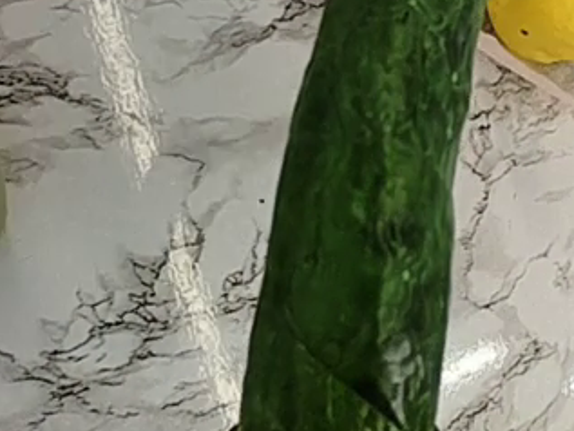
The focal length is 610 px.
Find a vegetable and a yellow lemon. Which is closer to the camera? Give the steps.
Vegetable: at (341, 388), depth ≈ 6.7 cm
Yellow lemon: at (551, 4), depth ≈ 25.7 cm
Comparison: 6.7 < 25.7
Closer: vegetable
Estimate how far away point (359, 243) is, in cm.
7.1
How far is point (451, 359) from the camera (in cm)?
26.3
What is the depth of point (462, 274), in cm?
27.3
